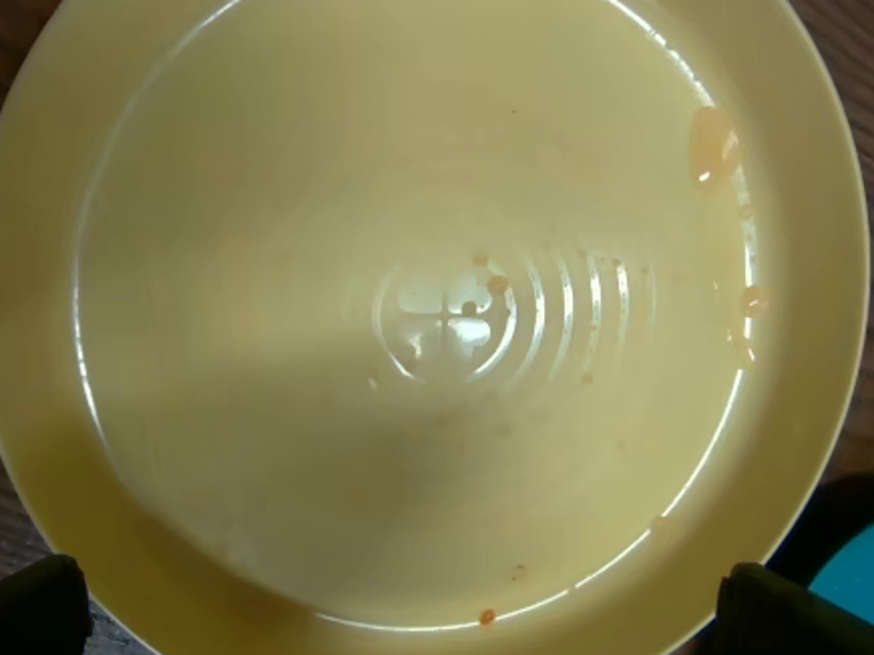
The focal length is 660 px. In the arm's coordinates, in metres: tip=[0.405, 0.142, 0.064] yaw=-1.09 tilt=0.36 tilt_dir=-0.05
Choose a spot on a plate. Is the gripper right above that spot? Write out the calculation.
Plate: at (420, 322)
Spot straight below the gripper: (348, 458)
Gap right in the image ~ 0.018 m
Gap up in the image ~ 0.034 m
Image right, in the arm's axes = (cos(yaw), sin(yaw)) = (cos(-1.09), sin(-1.09)) = (0.462, -0.887)
Image up, in the arm's axes = (-sin(yaw), cos(yaw)) = (0.887, 0.462)
Move = gap right * image right + gap up * image up = 0.018 * (0.462, -0.887) + 0.034 * (0.887, 0.462) = (0.038, 0.000) m
Target = tip + move = (0.405, 0.142) + (0.038, 0.000) = (0.443, 0.142) m
Distance to move = sqrt(0.038**2 + 0.000**2) = 0.038 m
Lined up (within 0.02 m)? 0.038 >= 0.02, so no
